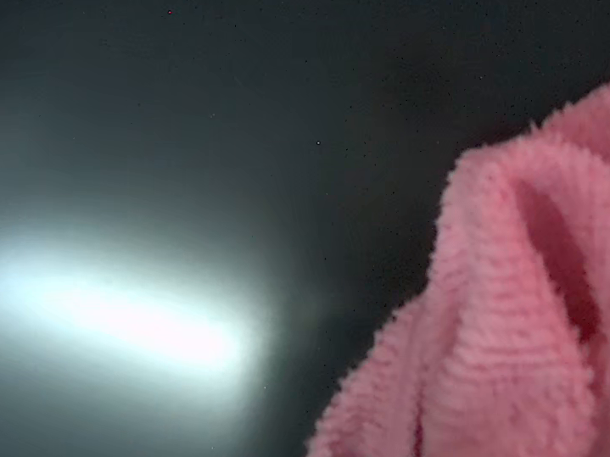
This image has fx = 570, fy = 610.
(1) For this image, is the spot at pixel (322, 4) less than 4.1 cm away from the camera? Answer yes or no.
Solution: No.
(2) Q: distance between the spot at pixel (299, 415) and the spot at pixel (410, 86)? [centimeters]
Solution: 5.8 cm.
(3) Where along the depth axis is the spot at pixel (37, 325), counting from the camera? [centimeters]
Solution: 11.4 cm.
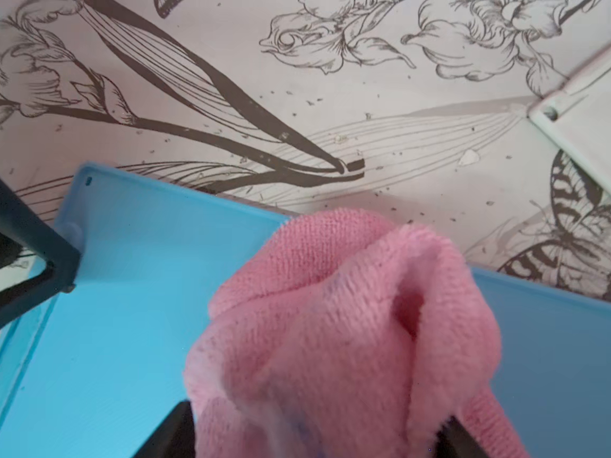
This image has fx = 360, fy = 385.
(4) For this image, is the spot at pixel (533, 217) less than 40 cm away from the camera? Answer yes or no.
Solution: Yes.
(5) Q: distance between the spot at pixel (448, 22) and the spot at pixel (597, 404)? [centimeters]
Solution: 18.3 cm.
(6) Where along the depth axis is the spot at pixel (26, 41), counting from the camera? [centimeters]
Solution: 20.6 cm.
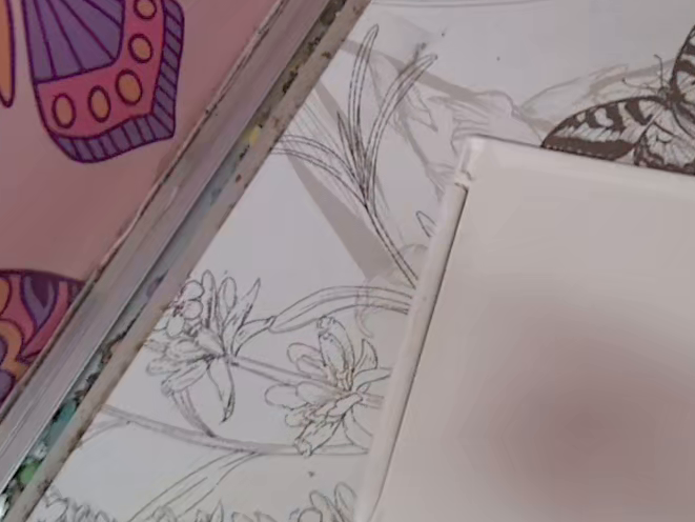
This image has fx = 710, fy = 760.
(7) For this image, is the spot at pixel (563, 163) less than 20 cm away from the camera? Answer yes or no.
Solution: No.
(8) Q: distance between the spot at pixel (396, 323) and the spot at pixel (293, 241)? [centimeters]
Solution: 5.5 cm.
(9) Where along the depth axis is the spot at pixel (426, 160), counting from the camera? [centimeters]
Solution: 27.7 cm.
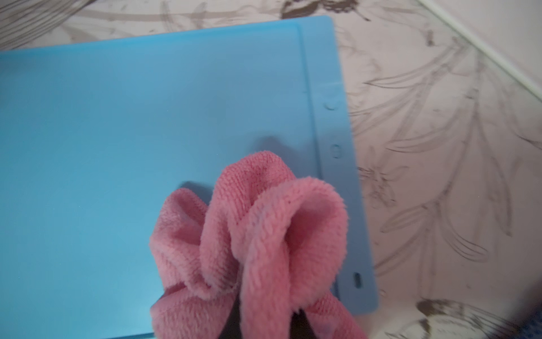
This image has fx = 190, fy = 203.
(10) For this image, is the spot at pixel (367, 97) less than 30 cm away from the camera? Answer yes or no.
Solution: Yes.
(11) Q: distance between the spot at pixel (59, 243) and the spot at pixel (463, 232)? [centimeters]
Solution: 26.8 cm.
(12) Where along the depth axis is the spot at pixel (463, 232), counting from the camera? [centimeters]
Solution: 12.6 cm.
